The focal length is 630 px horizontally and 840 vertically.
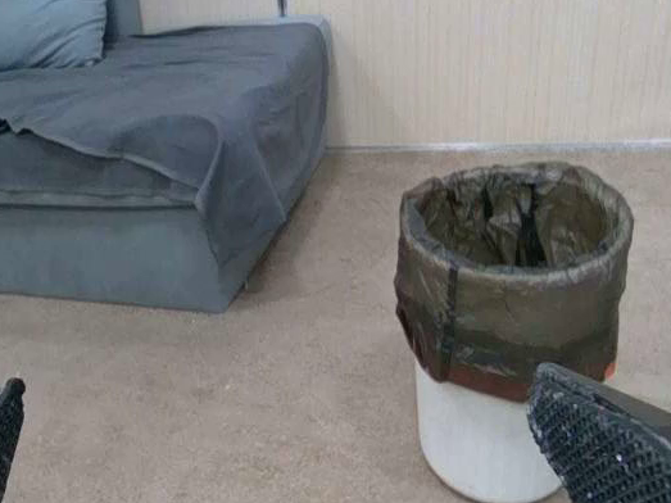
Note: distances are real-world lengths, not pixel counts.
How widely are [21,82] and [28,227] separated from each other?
345 millimetres

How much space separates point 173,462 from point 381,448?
0.299m

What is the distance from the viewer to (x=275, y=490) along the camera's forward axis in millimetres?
839

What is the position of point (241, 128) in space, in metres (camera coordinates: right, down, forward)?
(-0.166, -0.159, 1.102)

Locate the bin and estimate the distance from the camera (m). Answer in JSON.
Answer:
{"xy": [509, 320], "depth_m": 0.698}

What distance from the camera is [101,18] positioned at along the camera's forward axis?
157.5 centimetres

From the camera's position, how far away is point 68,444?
88.8 centimetres

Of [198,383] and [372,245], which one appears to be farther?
[372,245]

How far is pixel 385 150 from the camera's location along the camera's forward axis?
1.808 m

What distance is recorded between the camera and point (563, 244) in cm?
85.0

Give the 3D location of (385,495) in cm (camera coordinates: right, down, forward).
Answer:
(6.4, 24.1, 82.8)

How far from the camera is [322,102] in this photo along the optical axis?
1.634 metres

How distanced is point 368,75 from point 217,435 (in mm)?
1044

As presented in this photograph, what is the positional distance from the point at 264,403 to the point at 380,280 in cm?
36.3

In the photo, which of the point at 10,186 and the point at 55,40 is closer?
the point at 10,186

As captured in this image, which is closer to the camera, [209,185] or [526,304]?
[526,304]

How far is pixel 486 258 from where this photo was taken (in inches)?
35.41

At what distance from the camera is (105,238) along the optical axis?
3.924 feet
